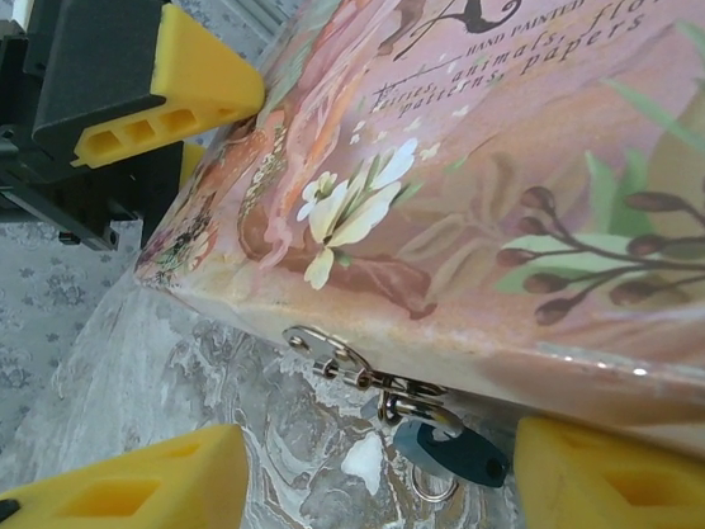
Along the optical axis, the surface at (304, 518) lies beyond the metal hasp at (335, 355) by 8.9cm.
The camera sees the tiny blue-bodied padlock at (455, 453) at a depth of 12.0cm.
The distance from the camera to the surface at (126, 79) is 15.0cm.
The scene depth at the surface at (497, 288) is 6.0cm.
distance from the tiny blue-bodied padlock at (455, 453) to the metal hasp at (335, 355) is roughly 4.9cm
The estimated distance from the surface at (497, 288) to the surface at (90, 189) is 19.7cm.
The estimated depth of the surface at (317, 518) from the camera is 17.7cm.
